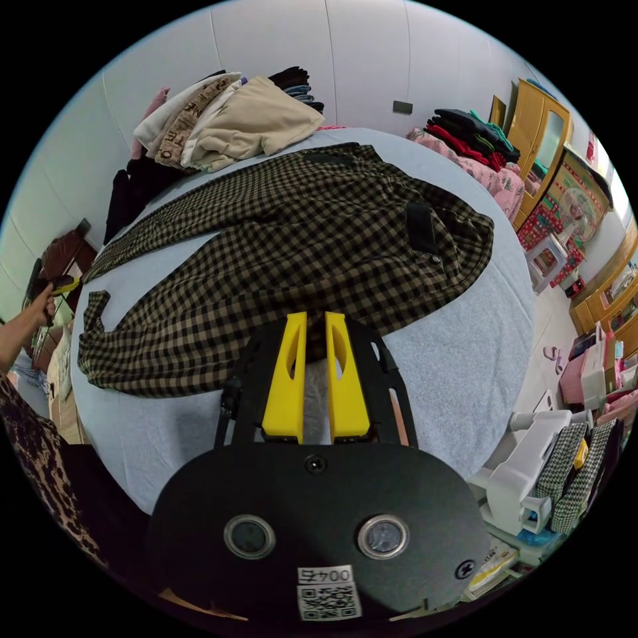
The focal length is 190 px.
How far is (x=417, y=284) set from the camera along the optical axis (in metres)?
0.224

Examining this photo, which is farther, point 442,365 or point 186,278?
point 186,278

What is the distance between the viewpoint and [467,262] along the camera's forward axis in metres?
0.237

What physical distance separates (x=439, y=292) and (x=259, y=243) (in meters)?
0.285

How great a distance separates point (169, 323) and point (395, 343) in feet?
1.027

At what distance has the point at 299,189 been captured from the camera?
30.2cm

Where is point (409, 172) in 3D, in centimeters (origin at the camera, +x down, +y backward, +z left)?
(-41.4, -37.0, -25.1)

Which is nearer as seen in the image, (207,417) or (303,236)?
(207,417)

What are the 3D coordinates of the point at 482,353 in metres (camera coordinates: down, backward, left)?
(0.040, -0.190, -0.223)

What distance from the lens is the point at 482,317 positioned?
0.209m

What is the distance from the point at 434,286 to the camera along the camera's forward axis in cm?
22.2

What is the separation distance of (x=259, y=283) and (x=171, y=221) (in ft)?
1.087

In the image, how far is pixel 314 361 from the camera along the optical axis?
0.206m

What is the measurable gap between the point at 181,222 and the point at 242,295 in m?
0.318

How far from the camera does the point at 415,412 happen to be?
173mm

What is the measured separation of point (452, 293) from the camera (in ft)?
0.708

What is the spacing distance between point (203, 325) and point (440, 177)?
0.679 m

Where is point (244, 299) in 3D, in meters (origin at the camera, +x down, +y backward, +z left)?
(-0.029, -0.210, 0.088)

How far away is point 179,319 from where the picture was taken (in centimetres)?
21.8

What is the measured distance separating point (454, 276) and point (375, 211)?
157 millimetres
